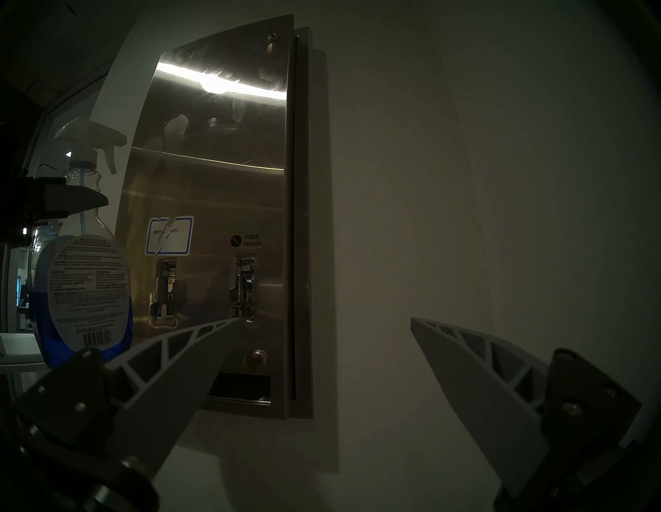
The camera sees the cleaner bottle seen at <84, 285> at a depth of 205 mm.
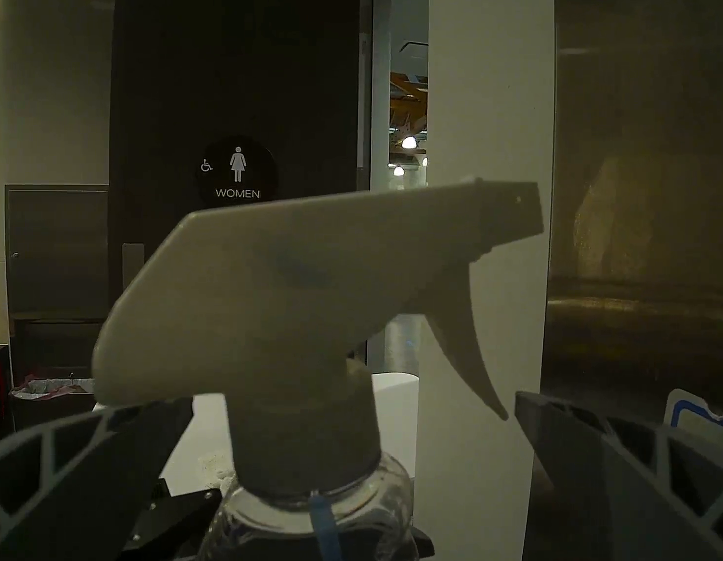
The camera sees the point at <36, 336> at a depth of 1812 mm.
